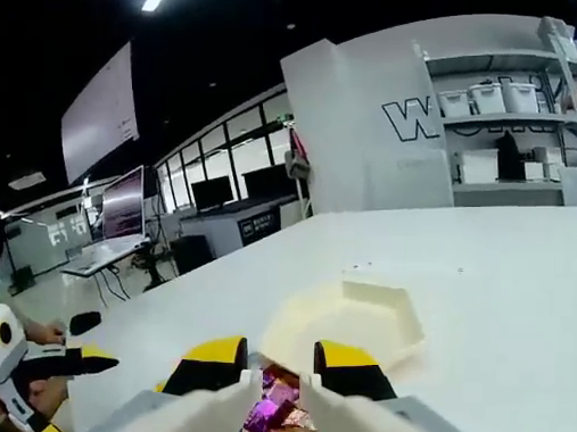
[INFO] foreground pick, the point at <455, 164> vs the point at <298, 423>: The point at <298, 423>.
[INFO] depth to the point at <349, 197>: 2.65 m.
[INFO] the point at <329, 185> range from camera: 2.72 m.
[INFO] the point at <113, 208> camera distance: 0.75 m.
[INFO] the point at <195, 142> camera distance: 4.88 m.
